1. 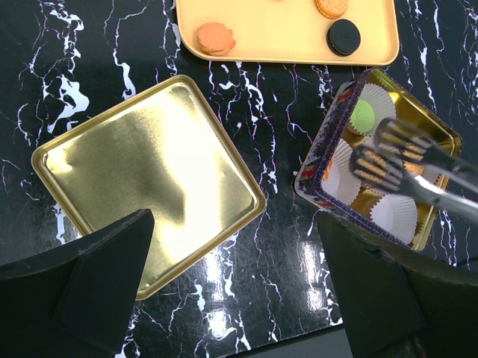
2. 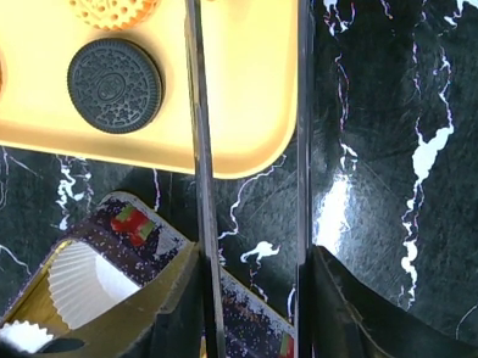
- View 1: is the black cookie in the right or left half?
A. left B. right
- B
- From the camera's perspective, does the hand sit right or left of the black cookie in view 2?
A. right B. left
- A
